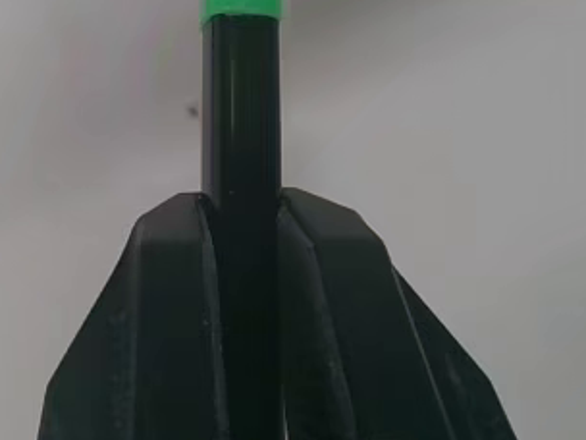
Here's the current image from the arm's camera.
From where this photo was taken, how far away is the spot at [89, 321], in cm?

approx. 7.2 cm

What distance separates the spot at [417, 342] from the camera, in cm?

approx. 7.1 cm

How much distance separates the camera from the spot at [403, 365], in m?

approx. 0.068 m

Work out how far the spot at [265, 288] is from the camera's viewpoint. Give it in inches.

approx. 3.6 in

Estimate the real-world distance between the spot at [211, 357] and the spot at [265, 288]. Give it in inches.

approx. 1.0 in

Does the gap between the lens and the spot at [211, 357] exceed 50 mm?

yes

